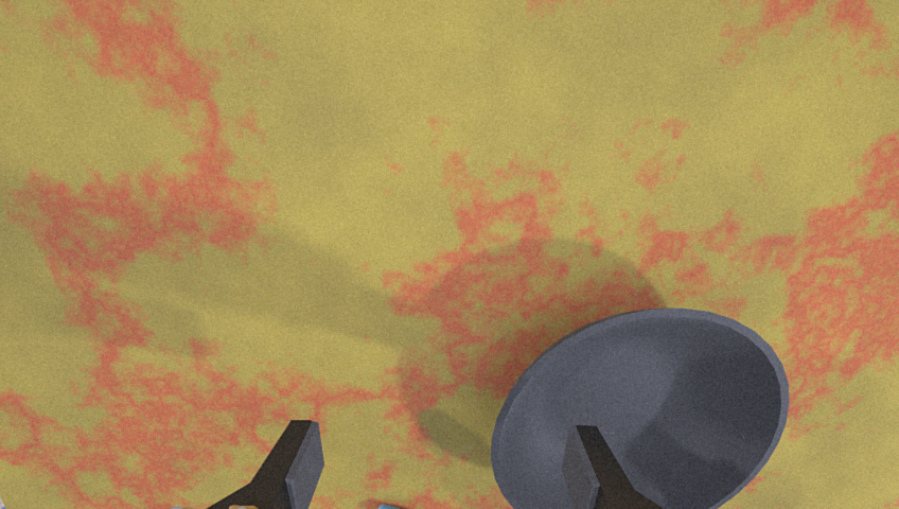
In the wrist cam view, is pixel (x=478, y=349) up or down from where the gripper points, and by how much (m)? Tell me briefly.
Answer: Just 0.008 m up.
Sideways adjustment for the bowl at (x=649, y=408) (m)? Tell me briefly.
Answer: Looks like 0.092 m right.
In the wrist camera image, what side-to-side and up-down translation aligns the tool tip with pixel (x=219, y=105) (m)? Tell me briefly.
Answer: 0.072 m left and 0.103 m up in the tool frame.
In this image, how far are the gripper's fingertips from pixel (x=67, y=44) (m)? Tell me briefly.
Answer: 0.169 m away.
